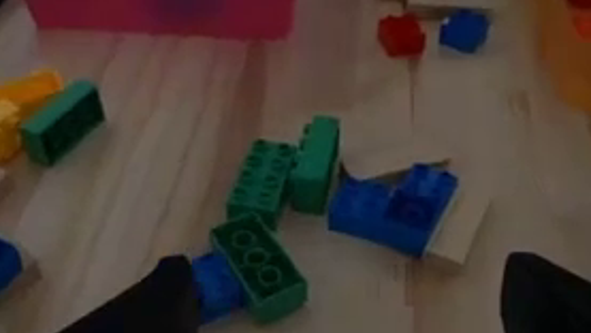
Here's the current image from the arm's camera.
The surface at (184, 289) and the surface at (129, 169): which one is nearer to the camera?
surface at (184, 289)

I'm trying to tell which is farther from the camera, the surface at (146, 306) or the surface at (163, 199).
surface at (163, 199)

Please report the distance between the lens and the surface at (188, 225). Report lengths in centimetres.
44.9

Along the viewing direction, how far away is the surface at (583, 240)? Report lengths in centimetres.
43.9

the camera and the surface at (470, 284) more than 90 centimeters apart? (yes/no)
No

